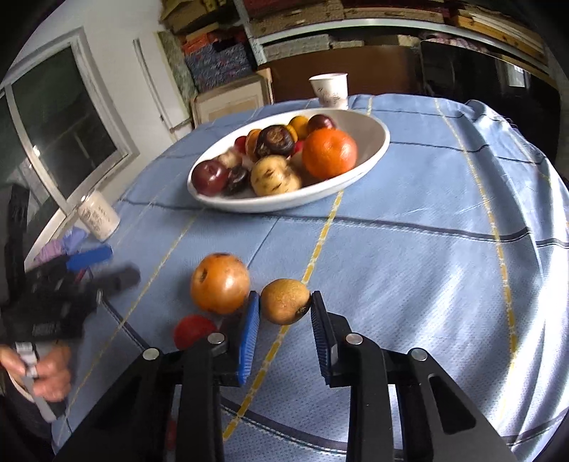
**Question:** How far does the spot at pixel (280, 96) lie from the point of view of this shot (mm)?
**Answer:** 1109 millimetres

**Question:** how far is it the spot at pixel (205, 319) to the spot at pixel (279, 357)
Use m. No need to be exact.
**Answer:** 0.05 metres

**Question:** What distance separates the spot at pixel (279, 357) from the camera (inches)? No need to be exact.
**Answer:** 5 inches

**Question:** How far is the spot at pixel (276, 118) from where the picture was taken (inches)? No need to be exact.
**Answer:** 13 inches

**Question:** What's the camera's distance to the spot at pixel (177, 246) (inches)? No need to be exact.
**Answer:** 9 inches

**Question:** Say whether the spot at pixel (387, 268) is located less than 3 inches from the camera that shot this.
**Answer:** No

